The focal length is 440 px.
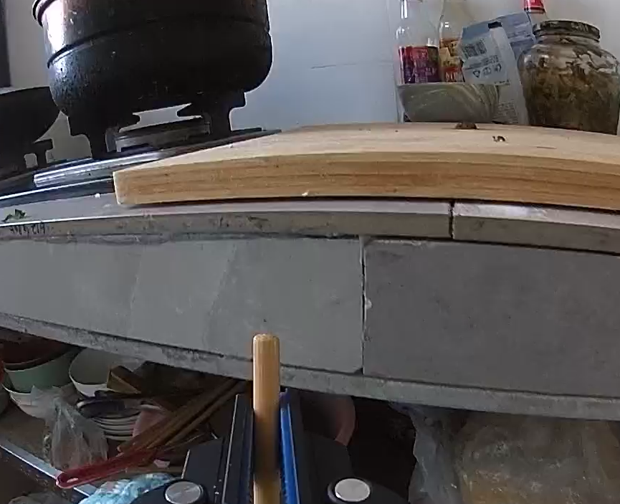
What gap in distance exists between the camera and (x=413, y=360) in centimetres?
16.7

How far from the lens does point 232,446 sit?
3.57 inches

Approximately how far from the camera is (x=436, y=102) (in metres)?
0.444

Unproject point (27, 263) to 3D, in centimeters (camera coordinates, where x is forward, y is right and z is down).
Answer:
(23.6, -17.6, 0.3)

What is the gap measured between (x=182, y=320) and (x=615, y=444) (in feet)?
1.395

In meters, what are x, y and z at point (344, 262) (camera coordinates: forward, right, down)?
(0.167, 0.013, 0.004)

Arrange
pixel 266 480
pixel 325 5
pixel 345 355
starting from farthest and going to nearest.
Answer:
pixel 325 5 → pixel 345 355 → pixel 266 480

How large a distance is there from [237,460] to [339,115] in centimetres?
69.4

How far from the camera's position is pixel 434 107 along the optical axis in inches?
17.66

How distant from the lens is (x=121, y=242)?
0.664 ft

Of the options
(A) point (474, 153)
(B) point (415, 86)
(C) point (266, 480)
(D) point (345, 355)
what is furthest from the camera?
(B) point (415, 86)

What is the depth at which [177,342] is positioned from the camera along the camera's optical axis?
0.208m

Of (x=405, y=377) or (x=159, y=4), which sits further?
(x=159, y=4)

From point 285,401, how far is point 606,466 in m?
0.396

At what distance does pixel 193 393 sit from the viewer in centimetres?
57.5

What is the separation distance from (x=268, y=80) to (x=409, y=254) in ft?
2.195

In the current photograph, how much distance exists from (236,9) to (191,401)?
487mm

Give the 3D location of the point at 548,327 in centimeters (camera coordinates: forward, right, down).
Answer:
(14.5, 8.9, 2.5)

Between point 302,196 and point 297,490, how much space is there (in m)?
0.126

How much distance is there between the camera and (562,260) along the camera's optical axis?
0.137 m

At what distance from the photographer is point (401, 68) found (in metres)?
0.635

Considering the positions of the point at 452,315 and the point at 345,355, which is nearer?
the point at 452,315
